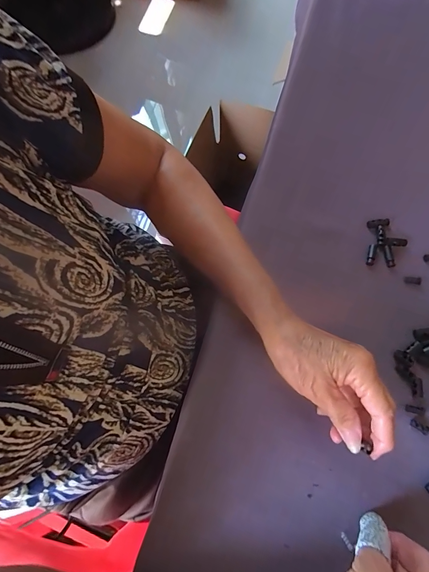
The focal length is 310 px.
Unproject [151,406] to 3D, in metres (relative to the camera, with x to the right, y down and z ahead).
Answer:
(-0.062, 0.123, 0.314)

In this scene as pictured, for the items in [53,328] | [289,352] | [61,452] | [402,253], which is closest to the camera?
[53,328]

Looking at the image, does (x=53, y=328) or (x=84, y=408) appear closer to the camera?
(x=53, y=328)

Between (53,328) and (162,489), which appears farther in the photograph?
(162,489)

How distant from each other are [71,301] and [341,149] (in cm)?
109.7

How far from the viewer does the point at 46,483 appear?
0.283m

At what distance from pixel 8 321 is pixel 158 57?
5.479 feet

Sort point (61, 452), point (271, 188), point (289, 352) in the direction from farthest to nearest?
point (271, 188)
point (61, 452)
point (289, 352)

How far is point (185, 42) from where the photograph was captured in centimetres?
144.5

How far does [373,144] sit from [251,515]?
1074 millimetres

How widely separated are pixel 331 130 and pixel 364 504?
1.083 metres

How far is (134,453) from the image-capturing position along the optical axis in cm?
32.4

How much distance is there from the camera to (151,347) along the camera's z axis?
311mm

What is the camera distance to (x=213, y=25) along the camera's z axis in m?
1.377

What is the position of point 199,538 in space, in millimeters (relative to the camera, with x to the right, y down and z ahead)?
(-11, 220, 264)

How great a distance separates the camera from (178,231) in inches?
13.06

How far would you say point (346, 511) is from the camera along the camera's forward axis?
0.256 metres

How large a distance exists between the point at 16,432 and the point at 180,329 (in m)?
0.170

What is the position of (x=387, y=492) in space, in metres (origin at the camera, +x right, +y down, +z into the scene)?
(0.156, 0.185, 0.257)

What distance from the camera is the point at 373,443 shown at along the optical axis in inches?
9.08

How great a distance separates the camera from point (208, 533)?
0.265 meters

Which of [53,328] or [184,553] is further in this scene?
[184,553]

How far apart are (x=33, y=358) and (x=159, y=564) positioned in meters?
0.205
